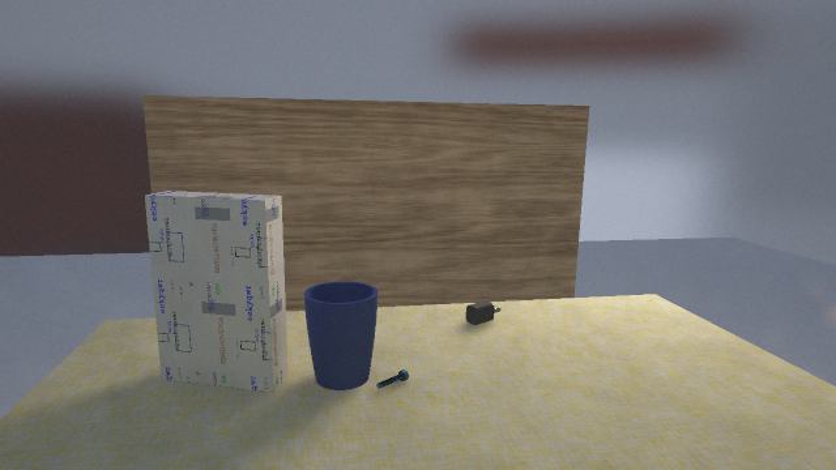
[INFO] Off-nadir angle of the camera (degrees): 78°
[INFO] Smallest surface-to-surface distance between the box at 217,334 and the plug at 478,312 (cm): 26.6 centimeters
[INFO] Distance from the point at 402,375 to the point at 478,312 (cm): 19.0 centimeters
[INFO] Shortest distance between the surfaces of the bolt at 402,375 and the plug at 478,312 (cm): 17.9 centimeters
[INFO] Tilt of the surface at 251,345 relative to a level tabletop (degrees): 90°
